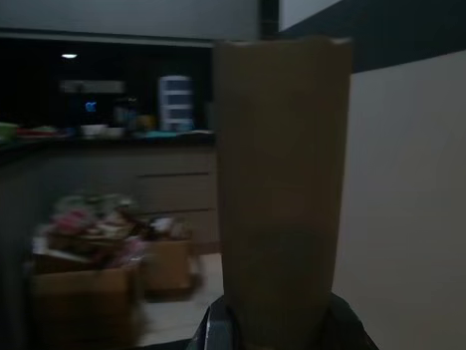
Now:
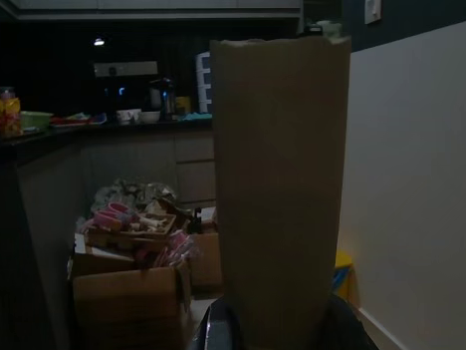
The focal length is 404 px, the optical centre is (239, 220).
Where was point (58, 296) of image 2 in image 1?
[16, 293]
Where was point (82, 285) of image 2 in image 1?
[41, 283]
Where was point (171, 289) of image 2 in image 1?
[123, 289]
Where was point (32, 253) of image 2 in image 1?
out of view
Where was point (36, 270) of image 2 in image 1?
out of view
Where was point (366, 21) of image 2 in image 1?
hidden
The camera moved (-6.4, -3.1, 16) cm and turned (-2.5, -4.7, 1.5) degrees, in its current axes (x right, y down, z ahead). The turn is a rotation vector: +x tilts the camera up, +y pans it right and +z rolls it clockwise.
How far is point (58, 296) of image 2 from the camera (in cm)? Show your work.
Match in image 1: (16, 293)
Lens distortion: small
Corrected for the turn = (16, 293) rotated by (2.5, 4.7, -1.5) degrees = (60, 277)
Shift in y = 277 - 296 = -19 px
Pixels from centre = 277 - 220 = 57 px
Depth = (focal length · move down - pixels from centre · move ahead) / shift = (404 · (-3.1) - 57 · 16) / (-19) = (-1252.4 - 912) / (-19) = -2164.4 / (-19) = 113.9 cm
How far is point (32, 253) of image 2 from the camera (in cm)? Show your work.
Match in image 1: out of view, so can't triangulate
Estimated depth ≈ 97.1 cm
